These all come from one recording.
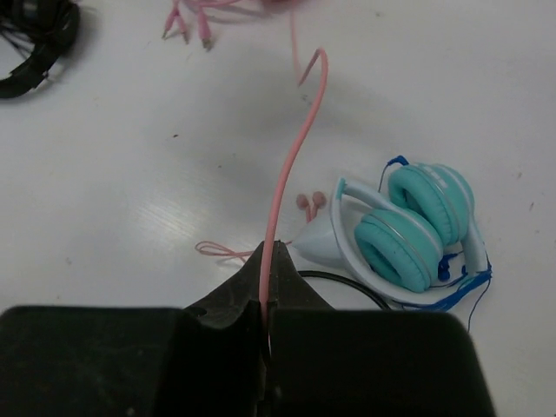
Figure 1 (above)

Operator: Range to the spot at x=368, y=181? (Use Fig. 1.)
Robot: 39.4 cm
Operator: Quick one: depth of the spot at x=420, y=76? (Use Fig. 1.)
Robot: 43.2 cm
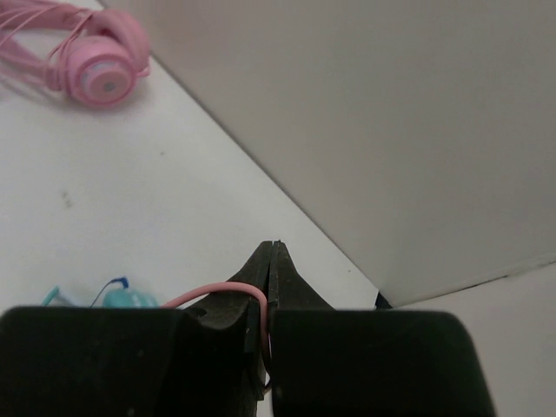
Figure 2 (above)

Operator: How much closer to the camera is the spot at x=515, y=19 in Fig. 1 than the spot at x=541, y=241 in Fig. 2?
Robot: 7.7 cm
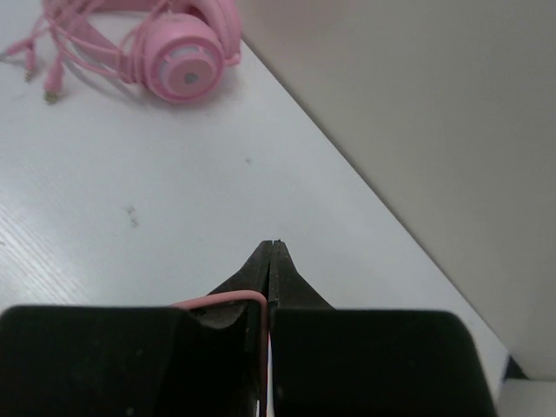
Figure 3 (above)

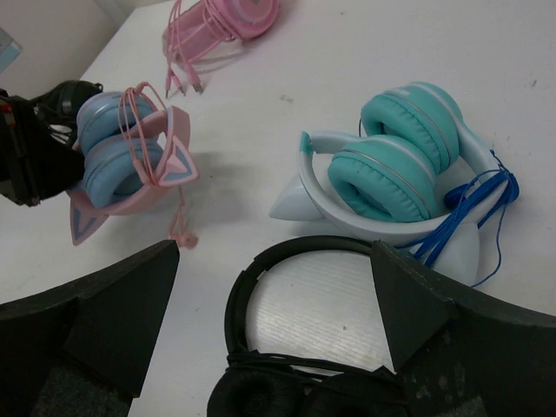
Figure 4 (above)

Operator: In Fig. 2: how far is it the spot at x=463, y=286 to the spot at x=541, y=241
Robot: 17.0 cm
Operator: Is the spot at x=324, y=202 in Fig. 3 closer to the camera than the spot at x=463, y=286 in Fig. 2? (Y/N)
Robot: Y
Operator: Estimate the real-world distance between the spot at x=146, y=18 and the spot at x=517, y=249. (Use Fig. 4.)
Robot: 83.0 cm
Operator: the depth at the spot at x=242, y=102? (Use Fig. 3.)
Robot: 49.6 cm
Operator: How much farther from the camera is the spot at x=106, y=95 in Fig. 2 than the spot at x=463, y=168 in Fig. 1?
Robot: 11.3 cm
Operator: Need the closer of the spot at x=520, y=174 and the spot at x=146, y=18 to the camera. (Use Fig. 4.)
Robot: The spot at x=520, y=174
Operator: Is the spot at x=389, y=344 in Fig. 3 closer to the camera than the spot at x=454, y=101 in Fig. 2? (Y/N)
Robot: Y
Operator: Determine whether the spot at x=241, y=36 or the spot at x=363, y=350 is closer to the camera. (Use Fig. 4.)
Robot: The spot at x=363, y=350
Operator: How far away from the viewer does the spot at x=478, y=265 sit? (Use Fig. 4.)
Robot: 25.5 cm
